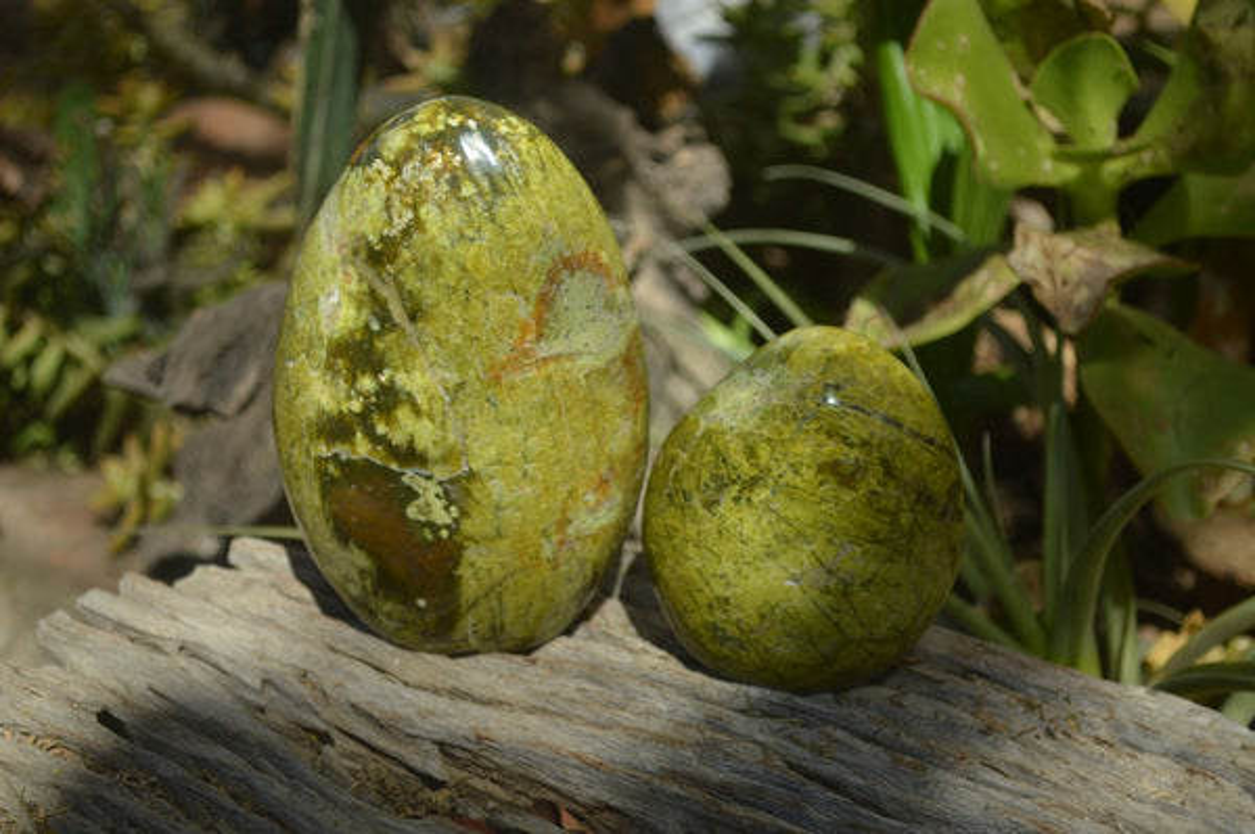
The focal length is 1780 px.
From where this photo was taken, how far away is the blade of grass at column 990, row 542? Reply in plain English.
Around 50.1 centimetres.

Determine the physical width of the green leaf at column 1086, row 88. Reply in plain English.
3.1 centimetres

